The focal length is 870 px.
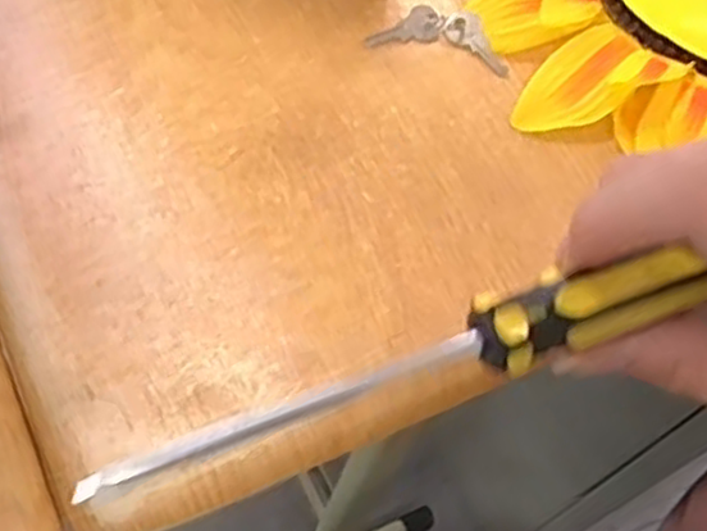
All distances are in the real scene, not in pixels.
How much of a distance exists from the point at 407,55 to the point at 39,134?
0.491 feet

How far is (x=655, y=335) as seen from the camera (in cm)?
21.5

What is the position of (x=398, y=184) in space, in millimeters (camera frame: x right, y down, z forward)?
(17, -31, 333)

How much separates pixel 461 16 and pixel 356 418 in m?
0.184

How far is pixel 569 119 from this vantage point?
0.351 metres

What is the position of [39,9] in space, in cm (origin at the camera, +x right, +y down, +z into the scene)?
(-12.4, -10.1, 34.6)

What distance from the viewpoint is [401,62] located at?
362mm

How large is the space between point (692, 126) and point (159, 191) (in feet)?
0.685

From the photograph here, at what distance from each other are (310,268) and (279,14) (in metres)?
0.121

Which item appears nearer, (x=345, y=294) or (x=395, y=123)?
(x=345, y=294)

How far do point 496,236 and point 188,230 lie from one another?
0.370ft

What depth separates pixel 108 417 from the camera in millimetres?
270

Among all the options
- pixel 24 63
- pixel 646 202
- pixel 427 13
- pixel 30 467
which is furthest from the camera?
pixel 427 13

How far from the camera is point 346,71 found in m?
0.356

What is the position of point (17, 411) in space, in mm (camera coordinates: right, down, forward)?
(-109, 47, 280)

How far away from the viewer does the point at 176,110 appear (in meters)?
0.332

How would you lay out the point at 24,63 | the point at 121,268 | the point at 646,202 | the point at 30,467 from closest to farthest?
the point at 646,202
the point at 30,467
the point at 121,268
the point at 24,63

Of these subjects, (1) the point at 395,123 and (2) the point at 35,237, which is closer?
(2) the point at 35,237

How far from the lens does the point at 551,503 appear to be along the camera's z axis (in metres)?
0.941

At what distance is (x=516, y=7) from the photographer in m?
0.367

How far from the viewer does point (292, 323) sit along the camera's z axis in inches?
11.68

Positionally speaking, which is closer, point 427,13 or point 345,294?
point 345,294

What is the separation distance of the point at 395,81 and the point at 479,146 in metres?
0.044
